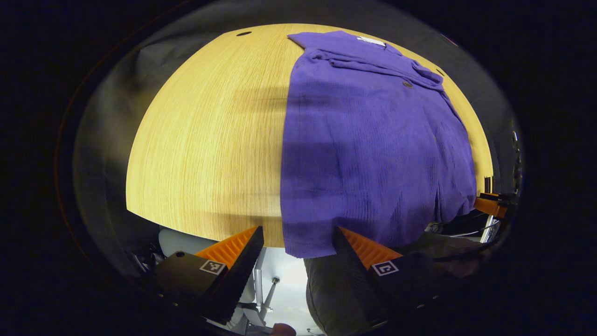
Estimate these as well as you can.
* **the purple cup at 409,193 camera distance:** No purple cup in this image.
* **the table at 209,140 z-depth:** 18 centimetres.
